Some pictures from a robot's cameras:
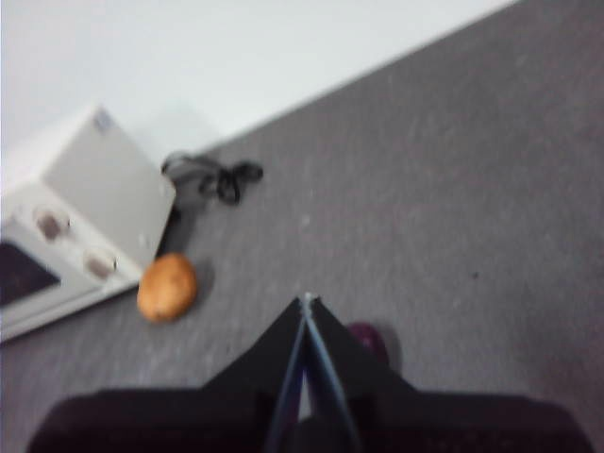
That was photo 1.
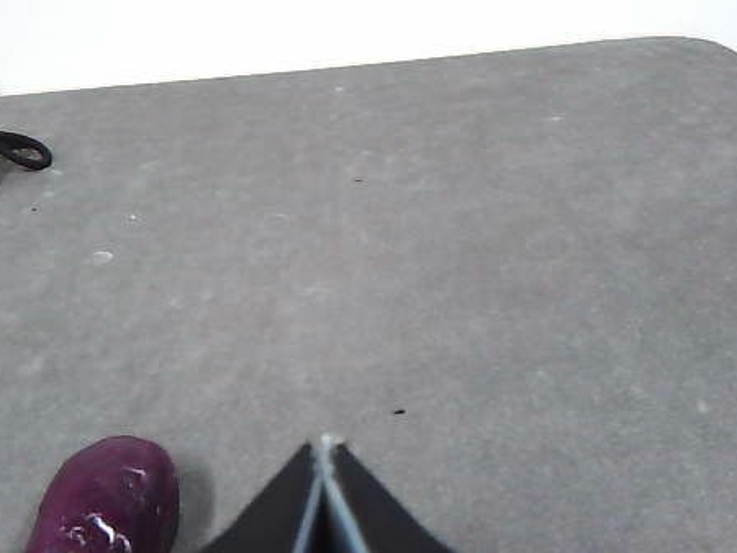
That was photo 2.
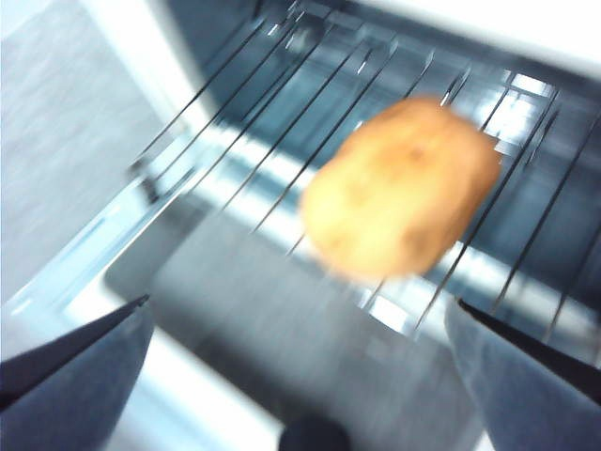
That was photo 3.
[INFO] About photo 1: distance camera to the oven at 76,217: 18.8 inches.
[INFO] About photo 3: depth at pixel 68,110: 15.1 inches.
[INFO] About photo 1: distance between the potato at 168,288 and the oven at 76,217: 5.1 inches.
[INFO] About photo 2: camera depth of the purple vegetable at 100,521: 8.4 inches.
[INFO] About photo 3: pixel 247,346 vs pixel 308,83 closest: Pixel 247,346.
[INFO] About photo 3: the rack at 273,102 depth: 11.9 inches.
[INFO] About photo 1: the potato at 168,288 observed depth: 18.6 inches.
